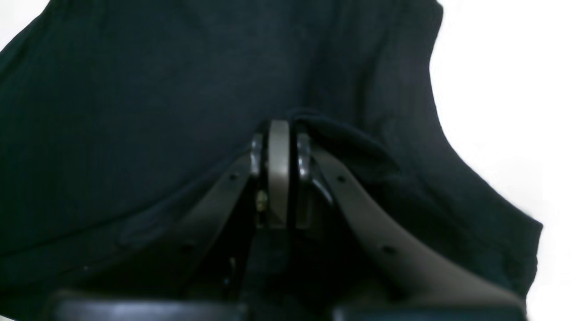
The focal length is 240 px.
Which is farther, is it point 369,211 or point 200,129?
point 200,129

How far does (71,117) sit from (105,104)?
0.088ft

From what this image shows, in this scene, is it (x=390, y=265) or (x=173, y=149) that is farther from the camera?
(x=173, y=149)

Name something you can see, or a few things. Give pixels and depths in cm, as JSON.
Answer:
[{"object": "T-shirt", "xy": [133, 111], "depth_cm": 18.0}]

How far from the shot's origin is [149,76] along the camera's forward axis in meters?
0.18

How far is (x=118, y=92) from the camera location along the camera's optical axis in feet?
0.60

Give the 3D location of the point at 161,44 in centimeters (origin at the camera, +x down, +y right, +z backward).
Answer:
(-8.7, -9.4, -18.3)

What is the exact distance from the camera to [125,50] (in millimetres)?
184

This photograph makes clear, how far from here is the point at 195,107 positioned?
0.18 m

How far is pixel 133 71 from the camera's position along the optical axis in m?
0.18

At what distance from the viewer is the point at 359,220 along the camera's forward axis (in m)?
0.07

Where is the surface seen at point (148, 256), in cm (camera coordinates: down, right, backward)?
(2.1, -3.1, -5.4)

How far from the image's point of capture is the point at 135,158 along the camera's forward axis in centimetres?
17.4

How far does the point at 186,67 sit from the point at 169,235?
0.16m

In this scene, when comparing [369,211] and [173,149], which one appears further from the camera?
[173,149]

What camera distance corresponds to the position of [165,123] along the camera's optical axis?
0.18 m

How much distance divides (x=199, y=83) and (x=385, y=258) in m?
0.17
